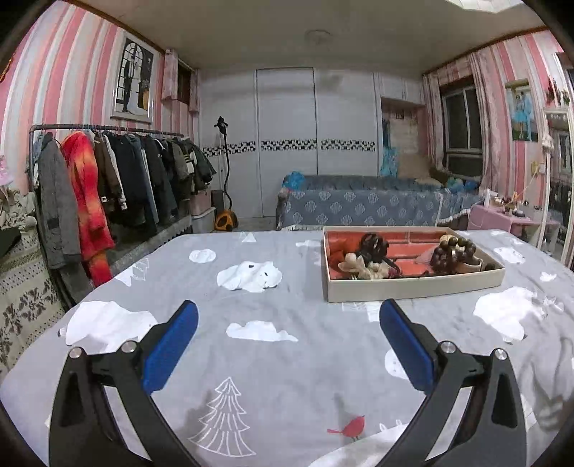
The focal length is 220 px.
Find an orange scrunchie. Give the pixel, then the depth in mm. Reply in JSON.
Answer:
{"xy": [339, 251], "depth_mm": 380}

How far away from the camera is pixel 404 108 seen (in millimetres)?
3126

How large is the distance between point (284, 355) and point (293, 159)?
3.47m

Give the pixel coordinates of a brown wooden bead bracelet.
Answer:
(450, 251)

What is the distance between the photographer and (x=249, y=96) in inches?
120.06

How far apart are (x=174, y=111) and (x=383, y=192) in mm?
2925

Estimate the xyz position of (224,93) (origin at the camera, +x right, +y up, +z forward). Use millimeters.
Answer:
(-1052, 2360, 3025)

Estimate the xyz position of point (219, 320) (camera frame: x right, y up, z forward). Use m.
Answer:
(-0.086, -0.107, 0.255)

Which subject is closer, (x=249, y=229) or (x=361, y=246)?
(x=361, y=246)

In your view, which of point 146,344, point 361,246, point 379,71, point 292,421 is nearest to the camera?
point 146,344

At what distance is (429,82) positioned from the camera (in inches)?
93.10

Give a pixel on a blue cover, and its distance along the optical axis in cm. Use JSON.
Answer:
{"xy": [366, 208], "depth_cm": 153.4}

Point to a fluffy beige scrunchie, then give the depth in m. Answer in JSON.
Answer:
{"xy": [359, 267], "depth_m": 0.304}

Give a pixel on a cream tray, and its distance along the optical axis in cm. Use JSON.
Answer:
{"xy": [413, 287], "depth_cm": 26.7}

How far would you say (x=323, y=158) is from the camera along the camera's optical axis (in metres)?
3.37

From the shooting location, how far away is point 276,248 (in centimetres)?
47.5

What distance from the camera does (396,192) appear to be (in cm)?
151.0

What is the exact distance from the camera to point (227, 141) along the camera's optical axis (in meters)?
3.32

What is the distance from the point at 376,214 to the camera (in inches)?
60.72

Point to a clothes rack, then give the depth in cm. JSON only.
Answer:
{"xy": [108, 186], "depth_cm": 99.8}

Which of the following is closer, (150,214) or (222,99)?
(150,214)

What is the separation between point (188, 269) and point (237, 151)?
3.38 m

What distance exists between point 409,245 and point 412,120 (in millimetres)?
3904
